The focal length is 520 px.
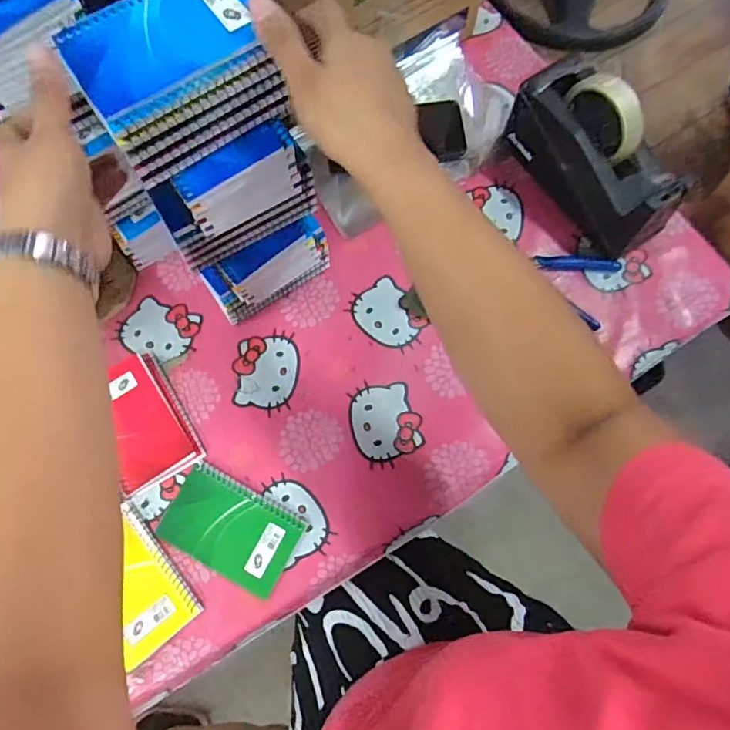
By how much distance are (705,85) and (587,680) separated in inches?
46.48

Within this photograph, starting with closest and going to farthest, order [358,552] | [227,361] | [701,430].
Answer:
[358,552], [227,361], [701,430]

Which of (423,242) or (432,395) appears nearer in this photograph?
(423,242)

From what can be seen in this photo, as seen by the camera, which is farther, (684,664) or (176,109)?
(176,109)

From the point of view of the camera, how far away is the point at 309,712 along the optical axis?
1.912 ft

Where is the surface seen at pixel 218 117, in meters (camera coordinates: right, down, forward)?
(-0.101, -0.168, 0.358)

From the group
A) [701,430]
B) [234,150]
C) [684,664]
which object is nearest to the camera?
[684,664]

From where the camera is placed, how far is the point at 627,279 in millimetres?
597

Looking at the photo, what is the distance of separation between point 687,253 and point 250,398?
1.680 ft

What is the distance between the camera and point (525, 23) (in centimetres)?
115.1

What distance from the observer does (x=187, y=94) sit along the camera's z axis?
0.33 meters

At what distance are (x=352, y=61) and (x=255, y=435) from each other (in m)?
0.36

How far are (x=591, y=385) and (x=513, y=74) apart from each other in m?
0.52

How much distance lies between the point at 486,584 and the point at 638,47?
110.2cm

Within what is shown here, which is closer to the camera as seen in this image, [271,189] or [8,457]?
[8,457]

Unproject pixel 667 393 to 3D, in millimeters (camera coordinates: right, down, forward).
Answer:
(877, 85, 1574)

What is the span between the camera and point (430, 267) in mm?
356

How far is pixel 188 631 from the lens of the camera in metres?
0.48

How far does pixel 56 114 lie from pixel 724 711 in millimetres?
437

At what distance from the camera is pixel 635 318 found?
59.7 cm

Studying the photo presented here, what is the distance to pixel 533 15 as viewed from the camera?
1.14 m

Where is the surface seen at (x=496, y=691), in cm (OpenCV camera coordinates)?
(6.7, 16.7, 26.7)

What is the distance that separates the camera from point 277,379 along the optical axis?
56.6 centimetres
